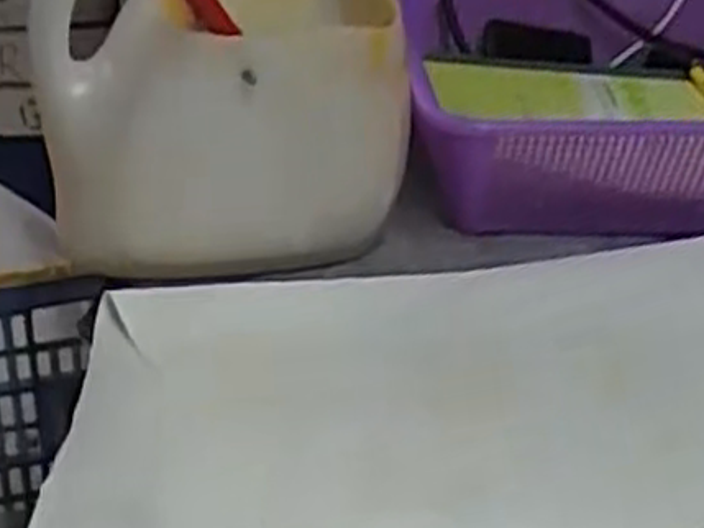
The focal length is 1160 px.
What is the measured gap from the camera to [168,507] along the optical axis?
1.619 ft

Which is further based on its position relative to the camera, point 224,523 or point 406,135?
point 406,135

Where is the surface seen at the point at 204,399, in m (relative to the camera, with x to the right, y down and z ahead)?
(-0.072, 0.066, 0.558)

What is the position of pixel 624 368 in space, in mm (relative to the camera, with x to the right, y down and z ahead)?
(131, 51, 589)

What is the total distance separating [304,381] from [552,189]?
7.64 inches

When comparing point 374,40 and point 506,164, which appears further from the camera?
point 506,164

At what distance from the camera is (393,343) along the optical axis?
1.923 ft

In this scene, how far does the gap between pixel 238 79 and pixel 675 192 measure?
0.840ft

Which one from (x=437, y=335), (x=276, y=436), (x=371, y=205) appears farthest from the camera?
(x=371, y=205)

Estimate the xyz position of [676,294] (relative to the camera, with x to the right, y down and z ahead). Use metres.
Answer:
(0.168, 0.016, 0.637)

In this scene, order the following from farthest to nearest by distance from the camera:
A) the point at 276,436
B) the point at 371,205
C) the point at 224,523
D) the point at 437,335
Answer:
1. the point at 371,205
2. the point at 437,335
3. the point at 276,436
4. the point at 224,523

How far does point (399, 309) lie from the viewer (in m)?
0.607

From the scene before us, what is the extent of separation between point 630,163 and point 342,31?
188 mm

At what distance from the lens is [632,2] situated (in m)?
0.881

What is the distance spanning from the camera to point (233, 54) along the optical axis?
0.563m

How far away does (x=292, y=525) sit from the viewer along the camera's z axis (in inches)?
18.71

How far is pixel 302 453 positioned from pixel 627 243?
269 mm

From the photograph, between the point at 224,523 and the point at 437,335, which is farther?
the point at 437,335

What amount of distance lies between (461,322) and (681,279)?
0.413 feet

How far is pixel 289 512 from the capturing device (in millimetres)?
482

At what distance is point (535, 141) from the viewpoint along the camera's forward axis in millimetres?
634

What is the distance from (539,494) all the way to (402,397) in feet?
0.264

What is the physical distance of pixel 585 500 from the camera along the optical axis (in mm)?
515
